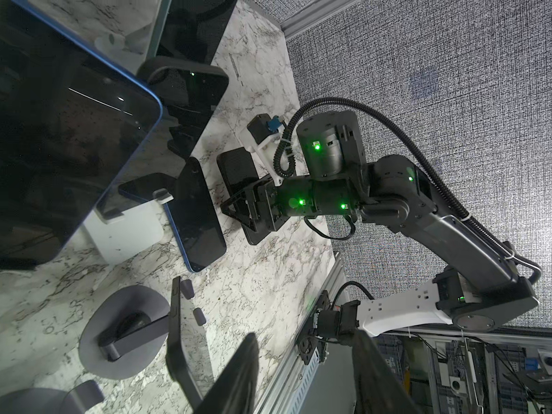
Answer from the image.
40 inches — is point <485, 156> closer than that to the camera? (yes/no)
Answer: Yes
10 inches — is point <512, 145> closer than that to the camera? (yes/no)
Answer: No
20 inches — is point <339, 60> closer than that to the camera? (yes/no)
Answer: No
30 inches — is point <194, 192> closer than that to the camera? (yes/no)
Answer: Yes
